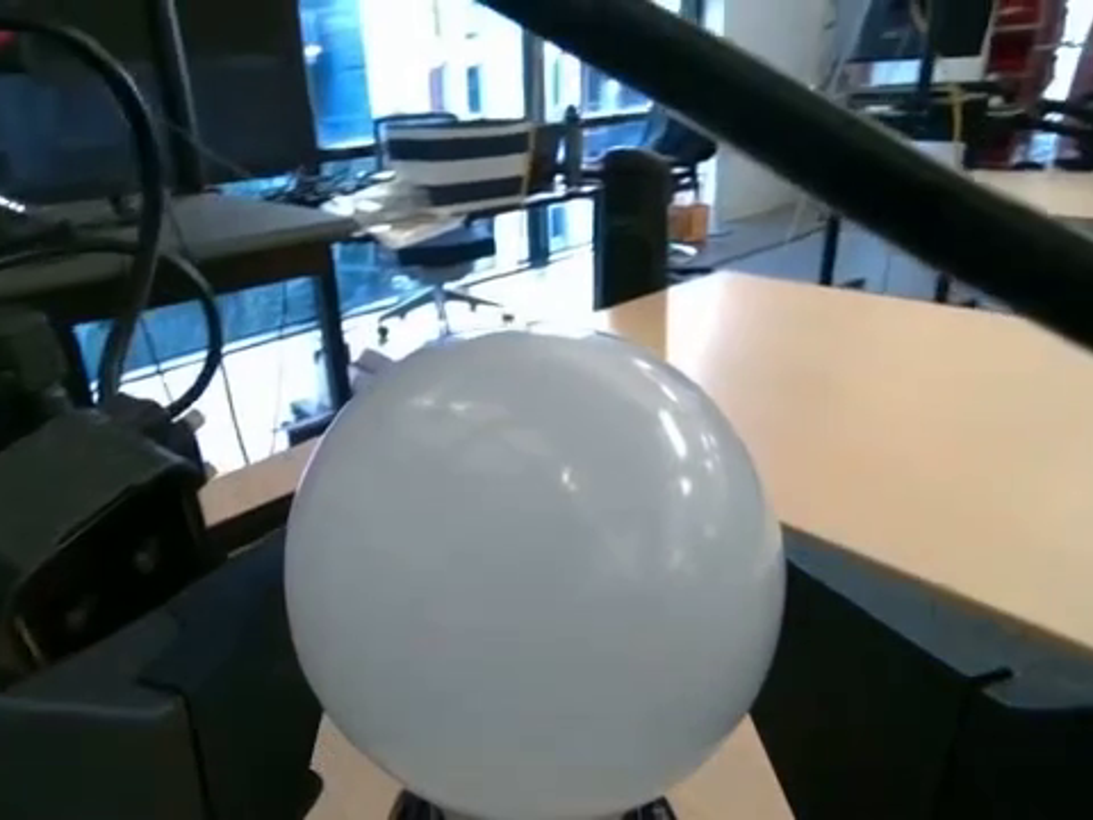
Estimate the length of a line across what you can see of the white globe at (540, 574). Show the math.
Physical size ≈ 5.0 cm
Endpoints: (285, 574), (784, 574)
Apparent size = 784 − 285 = 499 px
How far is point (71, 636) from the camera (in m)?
0.16
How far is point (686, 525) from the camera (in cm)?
6.8
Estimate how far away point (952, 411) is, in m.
0.71
